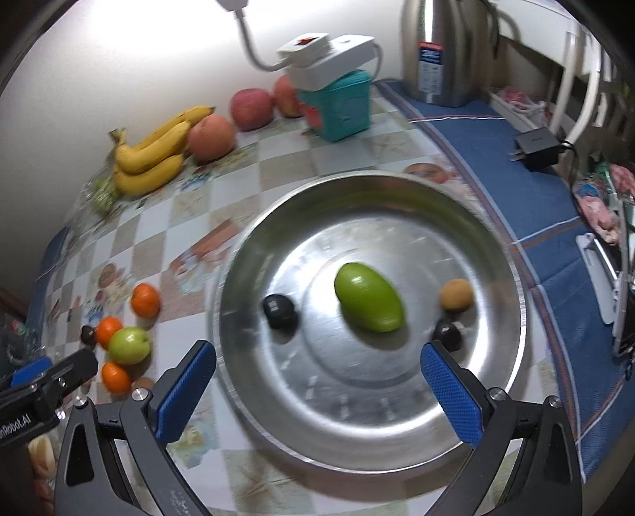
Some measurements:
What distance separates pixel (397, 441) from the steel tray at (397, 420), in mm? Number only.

16

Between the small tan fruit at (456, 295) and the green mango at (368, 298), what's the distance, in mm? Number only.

67

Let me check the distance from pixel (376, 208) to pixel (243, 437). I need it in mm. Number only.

223

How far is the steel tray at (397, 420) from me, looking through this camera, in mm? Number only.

139

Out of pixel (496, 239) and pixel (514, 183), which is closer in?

pixel (496, 239)

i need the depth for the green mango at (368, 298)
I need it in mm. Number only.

154

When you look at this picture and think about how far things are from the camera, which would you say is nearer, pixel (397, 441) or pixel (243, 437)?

pixel (397, 441)

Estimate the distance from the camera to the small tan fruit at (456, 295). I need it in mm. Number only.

154

